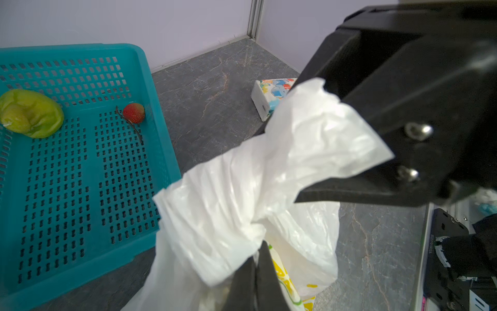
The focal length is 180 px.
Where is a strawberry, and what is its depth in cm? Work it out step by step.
Location: (133, 111)
Opposite edges: (129, 120), (140, 104)
Span in the image = √((140 - 129)² + (120 - 104)²) = 19 px
True span ≈ 3.7 cm
Distance from the camera = focal length · true span / span in the image = 180 · 3.7 / 19 = 35.1 cm
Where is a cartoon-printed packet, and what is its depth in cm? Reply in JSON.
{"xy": [270, 91], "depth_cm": 41.6}
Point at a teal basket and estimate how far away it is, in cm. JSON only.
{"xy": [81, 179], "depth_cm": 29.3}
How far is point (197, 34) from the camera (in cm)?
53.0
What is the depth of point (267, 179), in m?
0.063
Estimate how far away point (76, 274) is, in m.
0.158
